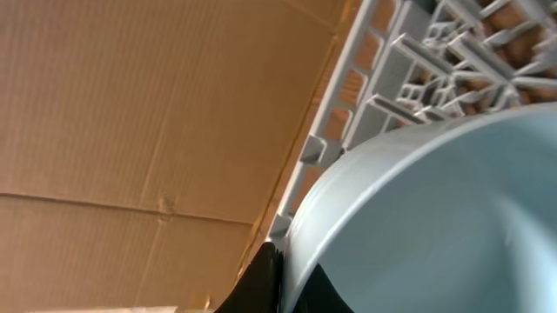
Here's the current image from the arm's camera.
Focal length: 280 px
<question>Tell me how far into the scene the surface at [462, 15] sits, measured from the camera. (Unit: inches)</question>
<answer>Around 9.9 inches</answer>
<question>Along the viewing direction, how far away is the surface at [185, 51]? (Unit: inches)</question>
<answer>Around 15.5 inches</answer>
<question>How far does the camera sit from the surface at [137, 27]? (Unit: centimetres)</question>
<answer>Around 36.1 centimetres</answer>
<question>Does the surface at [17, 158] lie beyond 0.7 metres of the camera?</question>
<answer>No</answer>
